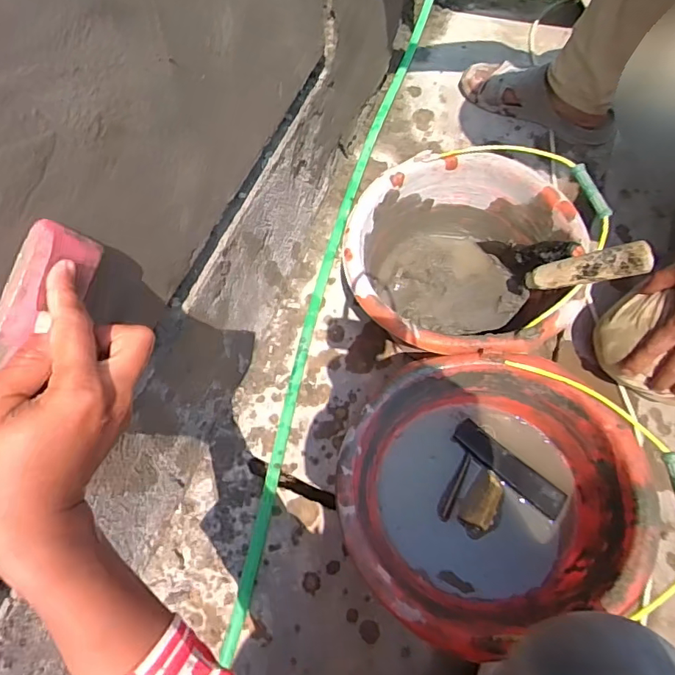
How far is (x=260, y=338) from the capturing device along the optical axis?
0.767m

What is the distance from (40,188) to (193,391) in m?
0.361

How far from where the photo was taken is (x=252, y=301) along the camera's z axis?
0.688 m

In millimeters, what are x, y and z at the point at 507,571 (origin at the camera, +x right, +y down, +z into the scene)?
(207, 284, 613)

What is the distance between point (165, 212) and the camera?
41.1cm

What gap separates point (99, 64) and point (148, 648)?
13.49 inches

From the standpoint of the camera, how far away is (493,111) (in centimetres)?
97.2

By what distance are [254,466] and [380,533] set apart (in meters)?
0.233

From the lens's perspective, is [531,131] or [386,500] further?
[531,131]

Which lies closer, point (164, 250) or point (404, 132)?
point (164, 250)

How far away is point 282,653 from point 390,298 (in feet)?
1.573

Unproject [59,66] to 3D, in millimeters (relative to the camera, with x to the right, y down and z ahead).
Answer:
(-149, -145, 267)

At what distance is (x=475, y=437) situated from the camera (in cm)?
58.6

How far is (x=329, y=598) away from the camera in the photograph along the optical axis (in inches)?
25.47

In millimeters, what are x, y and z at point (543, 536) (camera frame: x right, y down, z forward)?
(231, 224, 567)

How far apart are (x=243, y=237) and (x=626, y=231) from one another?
645 millimetres

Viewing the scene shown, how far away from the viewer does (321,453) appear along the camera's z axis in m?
0.713

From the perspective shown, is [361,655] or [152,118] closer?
[152,118]

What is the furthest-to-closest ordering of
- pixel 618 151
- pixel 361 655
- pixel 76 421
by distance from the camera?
pixel 618 151, pixel 361 655, pixel 76 421

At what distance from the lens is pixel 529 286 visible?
606mm

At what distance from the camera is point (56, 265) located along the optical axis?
0.965 ft

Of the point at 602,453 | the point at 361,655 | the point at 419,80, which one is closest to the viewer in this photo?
the point at 602,453

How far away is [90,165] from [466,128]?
0.823 metres
